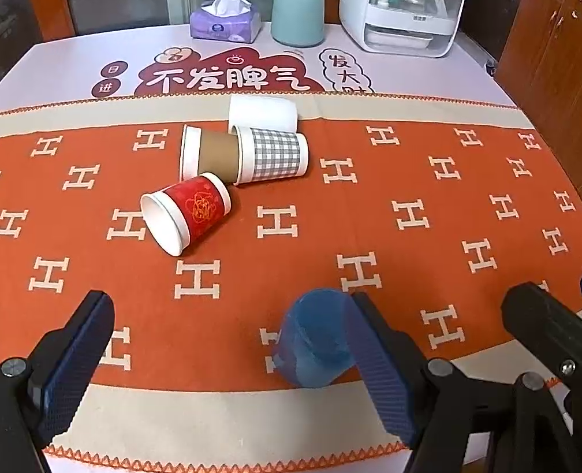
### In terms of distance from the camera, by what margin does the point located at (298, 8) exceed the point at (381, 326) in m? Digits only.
0.507

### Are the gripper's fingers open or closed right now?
They're open.

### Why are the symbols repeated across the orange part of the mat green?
They're not green; they're cream-coloured.

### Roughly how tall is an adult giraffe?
An adult giraffe usually stands about 4.3 to 5.5 metres tall.

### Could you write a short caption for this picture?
A robot gripper reaches over a patterned orange mat where several cups are lying.

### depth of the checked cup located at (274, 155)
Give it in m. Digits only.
0.415

